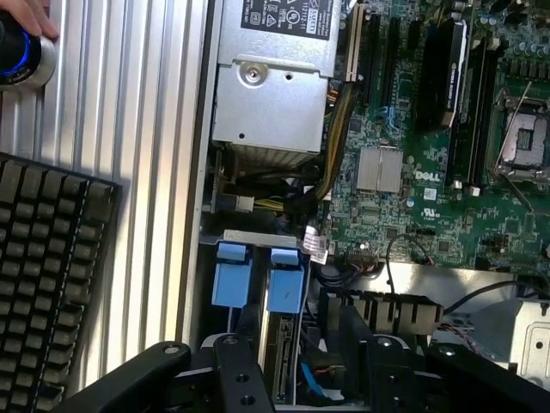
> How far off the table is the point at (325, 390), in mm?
Its height is 103 millimeters.
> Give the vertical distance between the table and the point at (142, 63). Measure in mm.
It's 0 millimeters up.
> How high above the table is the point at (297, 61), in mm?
Its height is 167 millimeters.
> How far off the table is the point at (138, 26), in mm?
Its height is 0 millimeters.
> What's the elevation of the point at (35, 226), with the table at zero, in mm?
Its height is 40 millimeters.
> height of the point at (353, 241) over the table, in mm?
It's 15 millimeters up.
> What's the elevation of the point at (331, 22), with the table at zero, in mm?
Its height is 166 millimeters.
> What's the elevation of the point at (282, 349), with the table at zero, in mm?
Its height is 150 millimeters.
